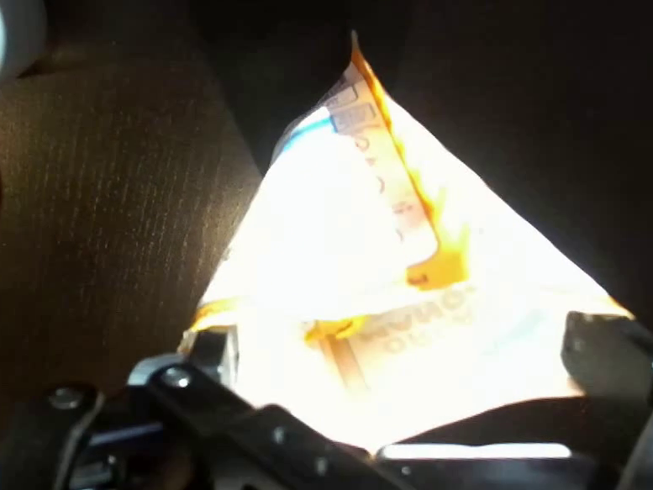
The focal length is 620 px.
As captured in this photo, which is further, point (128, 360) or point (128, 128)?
point (128, 360)

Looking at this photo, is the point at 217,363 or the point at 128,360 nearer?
the point at 217,363

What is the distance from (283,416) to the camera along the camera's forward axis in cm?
9.6

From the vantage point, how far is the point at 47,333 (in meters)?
0.34

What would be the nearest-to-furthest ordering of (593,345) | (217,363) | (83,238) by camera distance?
(217,363) → (593,345) → (83,238)

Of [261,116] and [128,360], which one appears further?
[128,360]

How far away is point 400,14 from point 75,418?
251mm

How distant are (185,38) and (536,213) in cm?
20.5

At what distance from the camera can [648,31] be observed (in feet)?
1.02

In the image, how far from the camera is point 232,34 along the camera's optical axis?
0.29m

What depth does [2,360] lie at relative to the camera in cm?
34.0

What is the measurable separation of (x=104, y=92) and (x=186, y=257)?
0.09 meters

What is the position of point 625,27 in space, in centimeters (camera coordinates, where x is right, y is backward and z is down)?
(14.5, -31.0, -10.6)

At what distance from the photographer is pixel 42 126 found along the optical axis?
29.4 cm

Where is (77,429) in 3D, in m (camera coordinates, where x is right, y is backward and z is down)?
(-0.040, -0.097, 0.030)

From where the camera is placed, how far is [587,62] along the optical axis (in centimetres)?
31.4

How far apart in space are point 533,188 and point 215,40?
0.18 m

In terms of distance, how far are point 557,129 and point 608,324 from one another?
20.4 cm

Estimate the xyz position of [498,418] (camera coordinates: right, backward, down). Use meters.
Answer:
(0.107, -0.396, 0.109)

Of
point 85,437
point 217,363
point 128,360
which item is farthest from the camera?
point 128,360

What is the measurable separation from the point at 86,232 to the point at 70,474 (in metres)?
0.25

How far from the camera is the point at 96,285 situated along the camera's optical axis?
32.9 centimetres

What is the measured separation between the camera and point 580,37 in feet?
1.01
